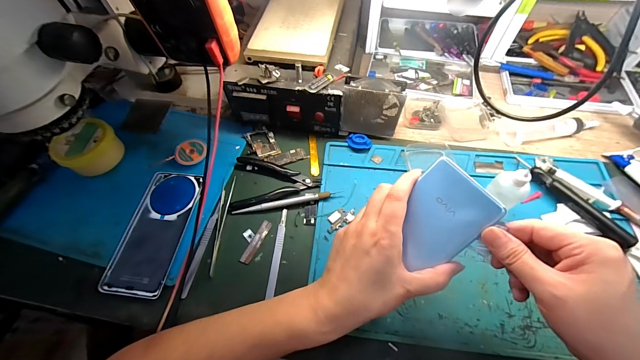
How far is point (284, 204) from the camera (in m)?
0.365
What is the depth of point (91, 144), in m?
0.367
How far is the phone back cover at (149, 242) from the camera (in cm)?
35.4
